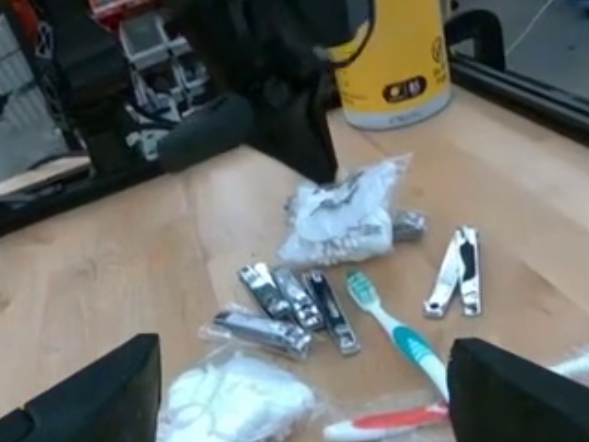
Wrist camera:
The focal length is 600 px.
Someone who gets it wrong says the little silver nail clipper at x=457, y=279 is on which side of the gripper in the camera view, left or right? Answer in JSON. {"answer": "left"}
Seen from the camera, to align the gripper with the silvery nail clipper at x=339, y=326, should I move the silvery nail clipper at x=339, y=326 left or right? Answer in JSON. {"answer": "left"}
To hold on to the little silver nail clipper at x=457, y=279 for as long as possible while panning, which way should the camera go, right or left? Answer in JSON. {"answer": "right"}
